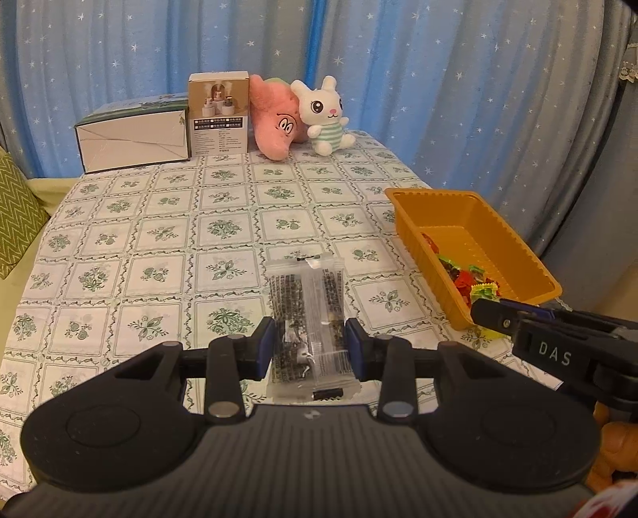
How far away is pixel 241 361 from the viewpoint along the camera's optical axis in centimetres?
9.3

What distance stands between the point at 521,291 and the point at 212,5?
3.361 ft

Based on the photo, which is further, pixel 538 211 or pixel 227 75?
pixel 538 211

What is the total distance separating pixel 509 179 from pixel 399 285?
998 mm

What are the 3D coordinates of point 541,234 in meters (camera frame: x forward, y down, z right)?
(1.080, -0.084, 1.071)

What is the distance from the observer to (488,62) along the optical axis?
703mm

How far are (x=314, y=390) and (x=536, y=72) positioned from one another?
4.042 ft

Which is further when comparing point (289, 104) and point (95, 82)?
point (95, 82)

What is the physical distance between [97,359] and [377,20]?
0.963 m

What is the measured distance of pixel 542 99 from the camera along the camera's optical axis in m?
0.764

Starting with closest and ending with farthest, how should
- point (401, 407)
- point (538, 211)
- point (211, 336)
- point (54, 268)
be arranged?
point (401, 407)
point (211, 336)
point (54, 268)
point (538, 211)

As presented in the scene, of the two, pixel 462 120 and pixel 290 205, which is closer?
pixel 290 205

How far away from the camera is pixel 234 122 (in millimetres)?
605

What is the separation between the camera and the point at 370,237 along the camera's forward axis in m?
0.474

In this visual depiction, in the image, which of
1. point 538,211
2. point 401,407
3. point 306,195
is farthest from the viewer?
point 538,211

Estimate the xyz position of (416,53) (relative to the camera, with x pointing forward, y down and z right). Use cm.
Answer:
(73.9, -62.1, 33.0)

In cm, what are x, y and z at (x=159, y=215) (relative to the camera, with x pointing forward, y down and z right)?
(45.4, -6.2, -25.4)

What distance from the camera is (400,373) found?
0.251 ft

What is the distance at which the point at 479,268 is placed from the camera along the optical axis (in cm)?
42.1

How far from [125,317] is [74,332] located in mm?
77

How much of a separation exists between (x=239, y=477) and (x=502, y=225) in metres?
0.538

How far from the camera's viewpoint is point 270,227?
18.30 inches

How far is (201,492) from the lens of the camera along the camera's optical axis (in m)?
0.035
